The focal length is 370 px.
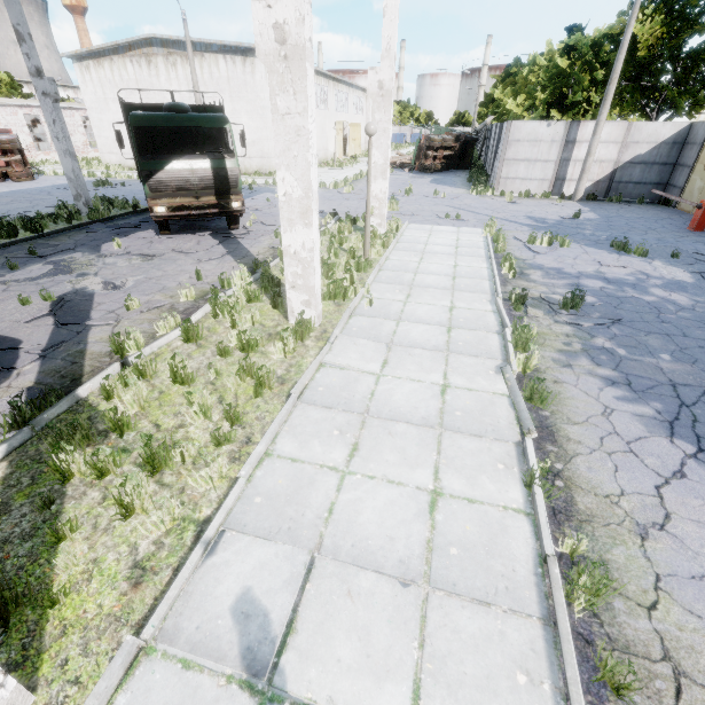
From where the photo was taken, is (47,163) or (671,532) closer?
(671,532)

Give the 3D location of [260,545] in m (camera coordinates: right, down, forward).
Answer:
(-0.85, 1.79, 3.40)

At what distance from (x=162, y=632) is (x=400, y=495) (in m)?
2.36

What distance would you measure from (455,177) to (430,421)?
30.0 metres

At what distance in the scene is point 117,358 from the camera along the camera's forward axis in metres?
6.14

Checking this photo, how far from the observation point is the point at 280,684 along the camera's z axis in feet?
8.34

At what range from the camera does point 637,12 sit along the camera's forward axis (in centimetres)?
1623

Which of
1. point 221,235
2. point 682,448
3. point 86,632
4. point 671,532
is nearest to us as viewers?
point 86,632

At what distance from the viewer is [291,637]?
2774 mm

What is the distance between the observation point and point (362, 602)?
9.90 ft

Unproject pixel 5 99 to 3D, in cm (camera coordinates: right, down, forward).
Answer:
(-3490, -2546, 3621)

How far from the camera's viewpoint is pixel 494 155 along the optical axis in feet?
84.2

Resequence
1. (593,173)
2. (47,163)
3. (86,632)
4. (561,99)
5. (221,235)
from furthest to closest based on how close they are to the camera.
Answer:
(47,163) > (593,173) > (561,99) > (221,235) > (86,632)

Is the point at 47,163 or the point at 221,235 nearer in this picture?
the point at 221,235

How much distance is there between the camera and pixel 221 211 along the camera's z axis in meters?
12.1

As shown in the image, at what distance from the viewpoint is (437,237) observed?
13189 millimetres

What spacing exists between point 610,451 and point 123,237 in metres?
14.8

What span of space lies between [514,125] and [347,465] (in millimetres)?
22812

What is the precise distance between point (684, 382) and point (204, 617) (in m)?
7.17

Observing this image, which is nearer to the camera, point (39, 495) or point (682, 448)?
point (39, 495)

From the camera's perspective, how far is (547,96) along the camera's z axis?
66.4 ft

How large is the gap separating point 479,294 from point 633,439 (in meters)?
4.78

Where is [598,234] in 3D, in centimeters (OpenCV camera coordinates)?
(924, -444, 1388)
